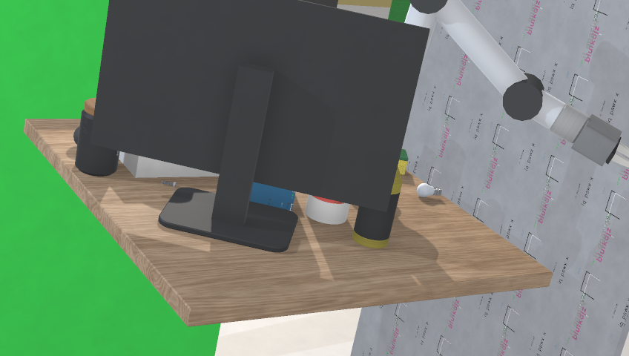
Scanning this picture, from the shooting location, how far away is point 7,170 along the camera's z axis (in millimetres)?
2602

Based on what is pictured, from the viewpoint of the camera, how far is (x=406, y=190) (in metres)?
2.26

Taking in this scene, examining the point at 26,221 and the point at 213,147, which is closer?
the point at 213,147

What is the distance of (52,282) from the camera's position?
2783 mm

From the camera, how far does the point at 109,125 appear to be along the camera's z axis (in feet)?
6.31

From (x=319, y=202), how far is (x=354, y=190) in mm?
129

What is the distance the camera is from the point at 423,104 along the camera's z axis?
2678 mm

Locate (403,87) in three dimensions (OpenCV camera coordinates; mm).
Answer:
(143, -145, 1840)

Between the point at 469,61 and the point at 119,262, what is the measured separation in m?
1.00

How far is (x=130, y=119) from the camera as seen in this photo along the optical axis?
1.91 m

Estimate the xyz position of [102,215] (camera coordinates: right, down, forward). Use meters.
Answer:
(-0.350, 0.062, 1.910)

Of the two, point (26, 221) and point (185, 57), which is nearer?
point (185, 57)

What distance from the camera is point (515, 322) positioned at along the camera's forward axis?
7.999 ft

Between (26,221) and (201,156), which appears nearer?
(201,156)

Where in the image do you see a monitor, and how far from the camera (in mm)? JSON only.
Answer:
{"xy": [258, 104], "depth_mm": 1851}

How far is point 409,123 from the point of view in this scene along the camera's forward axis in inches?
107.21

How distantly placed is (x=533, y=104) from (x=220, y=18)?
0.59m

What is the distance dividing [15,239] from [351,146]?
1119 mm
